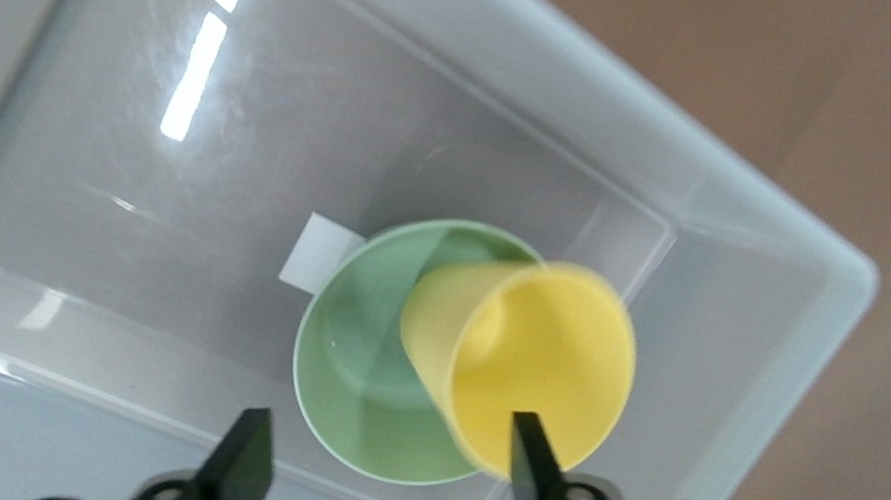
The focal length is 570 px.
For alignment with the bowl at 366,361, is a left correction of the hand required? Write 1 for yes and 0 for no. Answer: 1
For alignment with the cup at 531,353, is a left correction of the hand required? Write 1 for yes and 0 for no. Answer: 0
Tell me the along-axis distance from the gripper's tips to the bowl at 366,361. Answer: 12 centimetres
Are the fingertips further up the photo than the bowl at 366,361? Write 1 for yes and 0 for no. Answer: 0
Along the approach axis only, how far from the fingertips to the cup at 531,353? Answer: 9 centimetres
